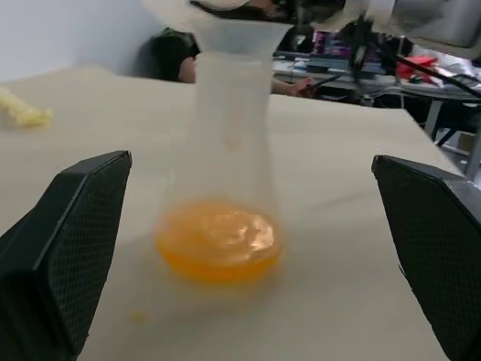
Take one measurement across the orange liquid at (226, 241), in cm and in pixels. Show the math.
Real size ≈ 8.8 cm
Endpoints: (155, 241), (280, 241)
Size in the image = 280 - 155 = 125 px
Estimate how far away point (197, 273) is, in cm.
22.1
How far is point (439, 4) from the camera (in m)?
0.274
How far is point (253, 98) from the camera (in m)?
0.202
